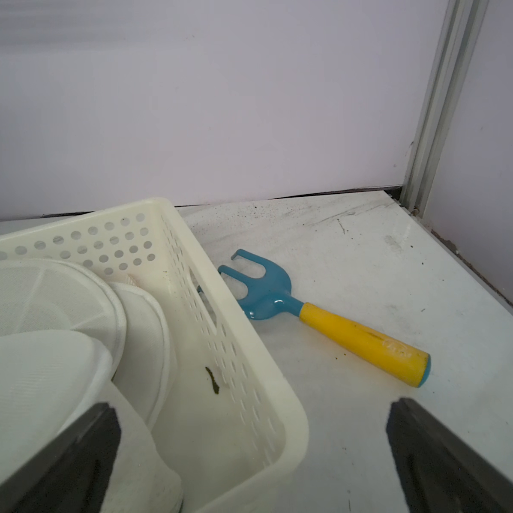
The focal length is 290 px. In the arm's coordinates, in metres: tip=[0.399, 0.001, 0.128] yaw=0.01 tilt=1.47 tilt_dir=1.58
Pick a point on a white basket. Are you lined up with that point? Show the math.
White basket: pixel (231, 440)
Where the gripper would land if lowered vertically: (254, 460)
Gap right in the picture ≈ -0.018 m
Gap up in the picture ≈ 0.043 m
Picture right, in the arm's axes = (cos(yaw), sin(yaw)) = (cos(0.01), sin(0.01)) = (1.000, 0.010)
Picture up, in the arm's axes = (-sin(yaw), cos(yaw)) = (-0.010, 1.000)
Move = gap right × picture right + gap up × picture up = -0.018 × (1.000, 0.010) + 0.043 × (-0.010, 1.000) = (-0.018, 0.043) m
Target = tip + move = (0.399, 0.001) + (-0.018, 0.043) = (0.381, 0.044) m
Length of the move = √((-0.018)² + 0.043²) = 0.047 m
Lined up (within 0.02 m)? 0.047 ≥ 0.02, so no
